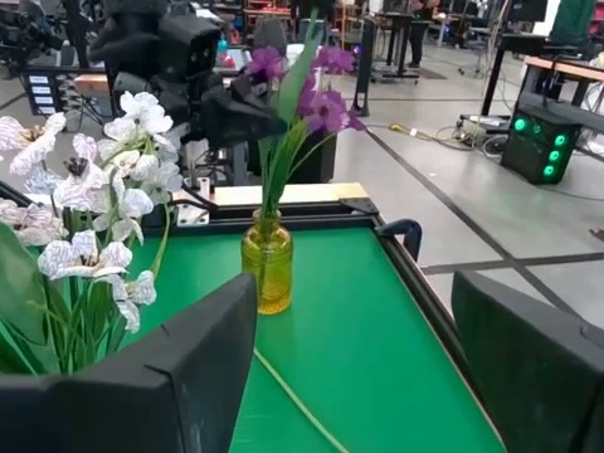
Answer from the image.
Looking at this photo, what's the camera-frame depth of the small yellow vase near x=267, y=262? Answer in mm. 490
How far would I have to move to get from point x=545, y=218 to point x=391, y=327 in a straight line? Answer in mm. 2584
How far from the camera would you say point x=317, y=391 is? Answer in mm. 423
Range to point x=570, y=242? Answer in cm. 237.0
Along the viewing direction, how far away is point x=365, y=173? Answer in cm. 321.3
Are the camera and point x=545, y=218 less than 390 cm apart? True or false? true
